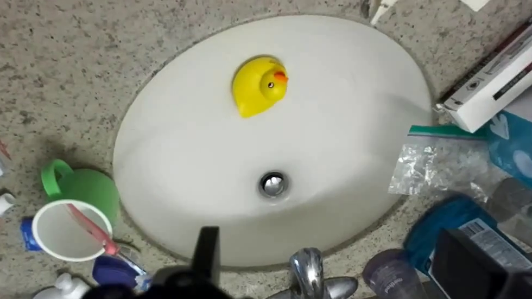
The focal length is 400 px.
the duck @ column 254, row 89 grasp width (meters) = 0.067
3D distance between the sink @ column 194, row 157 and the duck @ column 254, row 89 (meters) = 0.116
